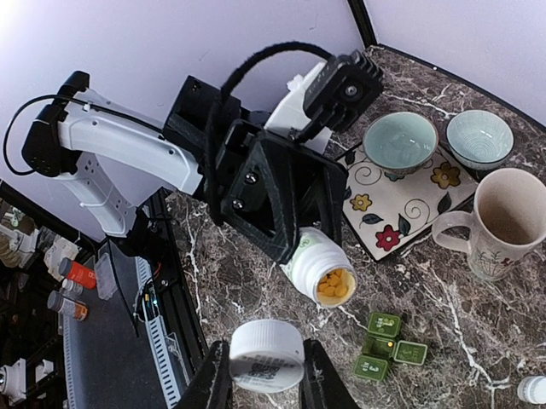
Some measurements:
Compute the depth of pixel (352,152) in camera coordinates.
about 50.6 centimetres
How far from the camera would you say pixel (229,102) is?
about 25.4 centimetres
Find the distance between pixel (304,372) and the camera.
about 8.0 centimetres
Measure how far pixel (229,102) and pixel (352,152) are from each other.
about 31.6 centimetres
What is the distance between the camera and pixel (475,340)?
about 27.7 centimetres
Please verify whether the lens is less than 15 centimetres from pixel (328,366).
yes
